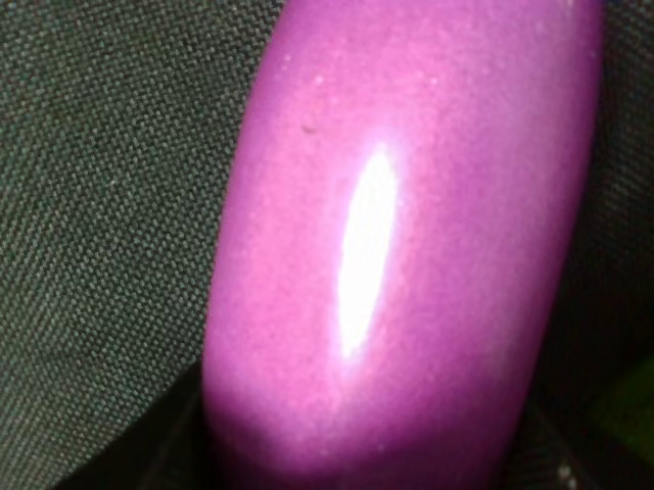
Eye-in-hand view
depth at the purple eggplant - 72 millimetres
